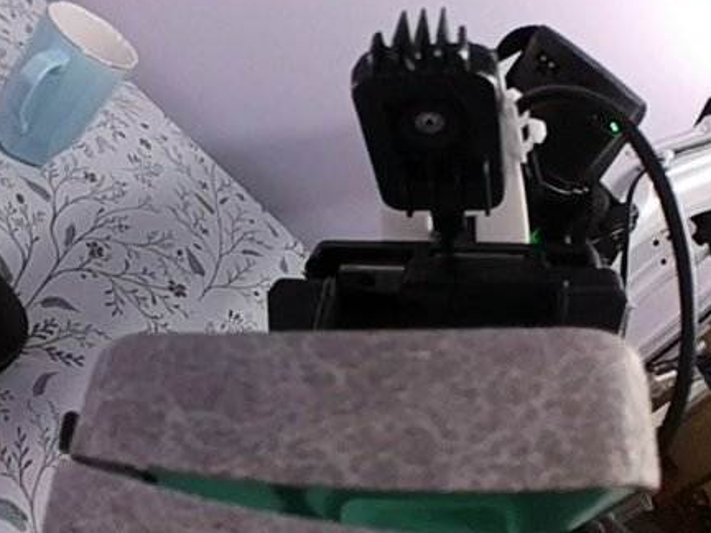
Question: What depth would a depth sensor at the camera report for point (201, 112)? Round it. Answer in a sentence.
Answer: Along the camera's viewing axis, point (201, 112) is 27 inches out.

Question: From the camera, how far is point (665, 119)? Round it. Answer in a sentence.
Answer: The camera is separated from point (665, 119) by 25 inches.

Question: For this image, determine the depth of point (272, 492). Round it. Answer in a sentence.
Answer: From the look of it, point (272, 492) is 2 inches from the camera.

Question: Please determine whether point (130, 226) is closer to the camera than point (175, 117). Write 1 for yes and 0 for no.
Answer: 1

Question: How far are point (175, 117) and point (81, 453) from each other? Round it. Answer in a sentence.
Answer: Point (81, 453) lies at a distance from point (175, 117) of about 27 inches.

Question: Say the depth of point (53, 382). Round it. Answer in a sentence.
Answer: Point (53, 382) lies at roughly 11 inches from the camera.

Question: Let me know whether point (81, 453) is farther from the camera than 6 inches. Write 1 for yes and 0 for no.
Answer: 0

